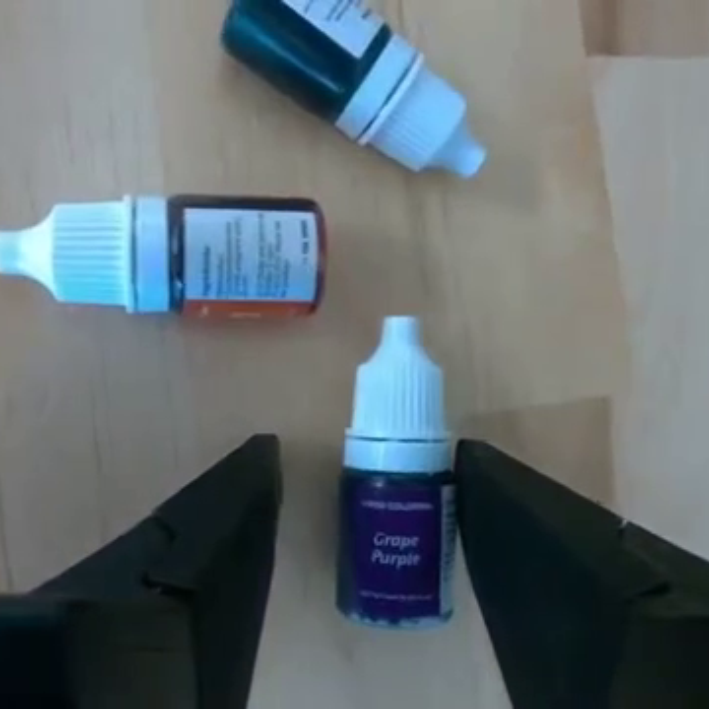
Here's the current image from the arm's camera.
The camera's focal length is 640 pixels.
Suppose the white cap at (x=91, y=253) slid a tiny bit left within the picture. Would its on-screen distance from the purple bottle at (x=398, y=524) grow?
yes
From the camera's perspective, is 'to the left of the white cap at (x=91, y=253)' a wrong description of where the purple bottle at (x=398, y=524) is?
yes
